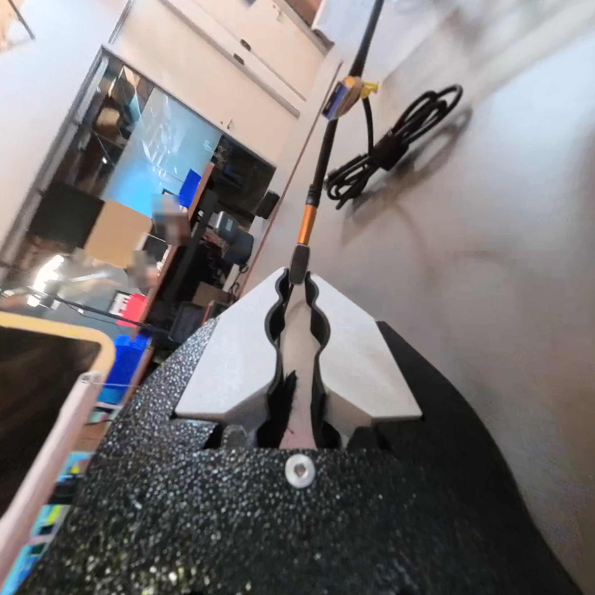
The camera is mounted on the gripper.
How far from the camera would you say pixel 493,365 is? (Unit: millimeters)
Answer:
112 mm
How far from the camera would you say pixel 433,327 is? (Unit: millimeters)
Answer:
142 mm
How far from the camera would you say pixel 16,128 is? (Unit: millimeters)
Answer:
2680 mm
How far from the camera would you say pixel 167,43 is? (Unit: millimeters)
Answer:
3193 mm
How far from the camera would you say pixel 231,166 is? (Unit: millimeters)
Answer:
3774 mm
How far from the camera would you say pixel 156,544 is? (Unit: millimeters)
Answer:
41 mm
